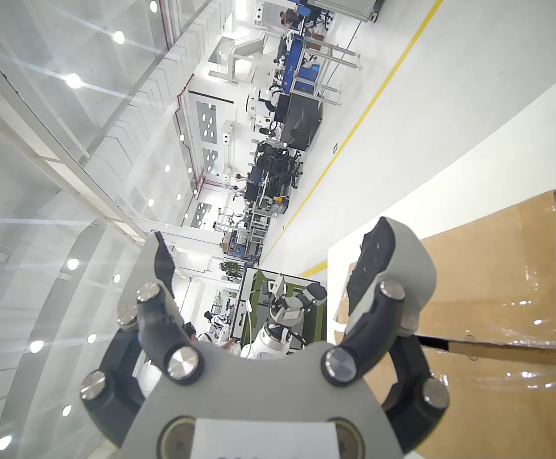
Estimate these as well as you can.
Q: Depth to the surface at (206,85), please. Use metres.
A: around 5.69 m
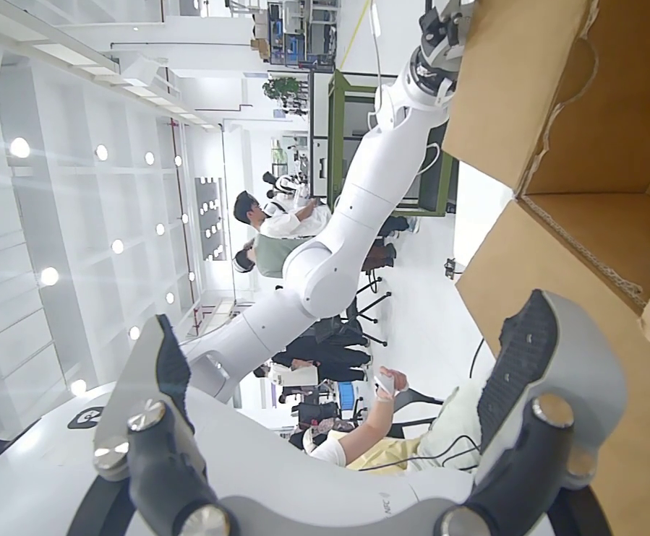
Q: Depth to the surface at (94,371), please. Use metres.
A: around 4.99 m
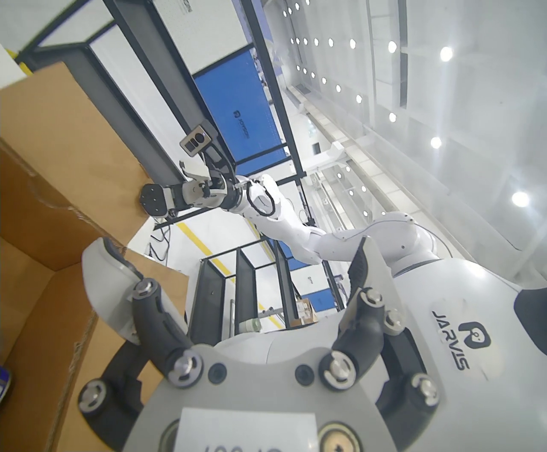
Q: Depth to the surface at (469,270), please. Use metres.
A: around 0.30 m
